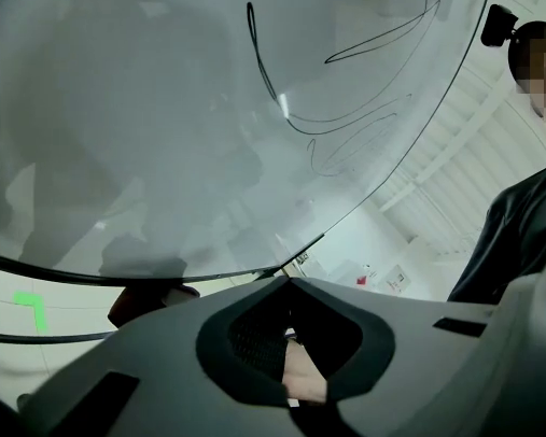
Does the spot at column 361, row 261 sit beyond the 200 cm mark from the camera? Yes.
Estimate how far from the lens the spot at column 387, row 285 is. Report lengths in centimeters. 253.4 cm from the camera.
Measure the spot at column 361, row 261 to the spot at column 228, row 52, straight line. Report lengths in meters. About 3.475 m.
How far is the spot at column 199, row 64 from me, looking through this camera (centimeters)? The camera is 5.8 cm from the spot at column 199, row 64.
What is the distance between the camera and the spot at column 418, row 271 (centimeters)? I'd say 241.4 cm.
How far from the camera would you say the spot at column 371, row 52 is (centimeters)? Roughly 8.9 cm from the viewpoint.
